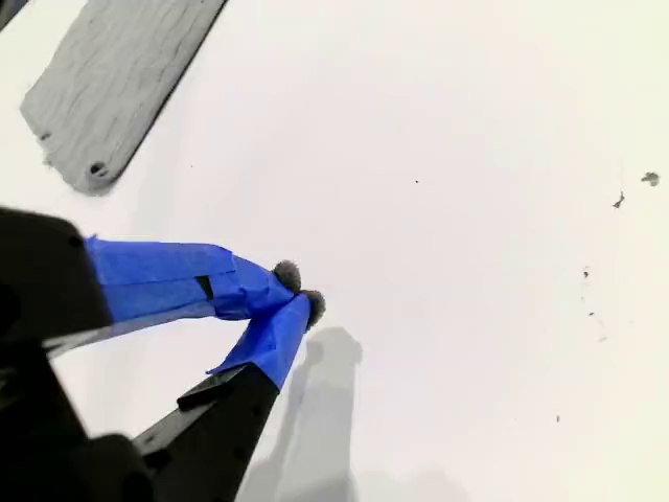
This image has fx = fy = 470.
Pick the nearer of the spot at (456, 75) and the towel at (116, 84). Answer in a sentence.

For the spot at (456, 75) versus the towel at (116, 84), closer to the camera is the spot at (456, 75).

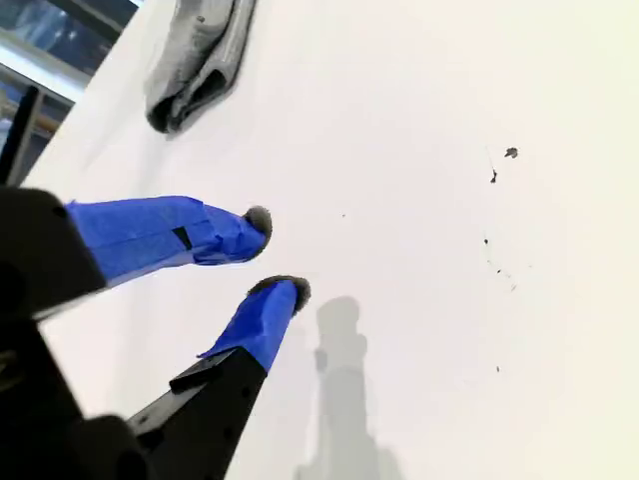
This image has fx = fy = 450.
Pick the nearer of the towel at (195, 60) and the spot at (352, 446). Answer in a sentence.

For the towel at (195, 60) versus the spot at (352, 446), closer to the camera is the spot at (352, 446).

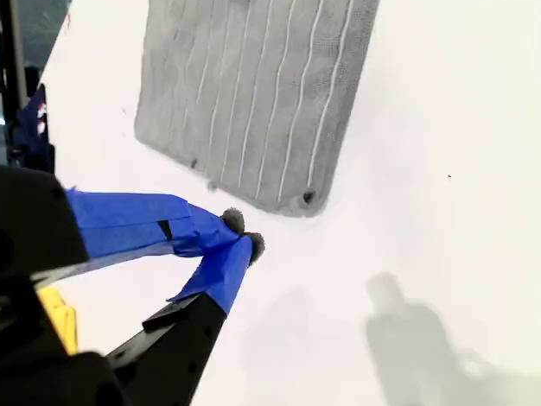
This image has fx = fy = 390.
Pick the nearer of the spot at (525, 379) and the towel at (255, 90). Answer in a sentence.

For the spot at (525, 379) versus the towel at (255, 90), closer to the camera is the spot at (525, 379).

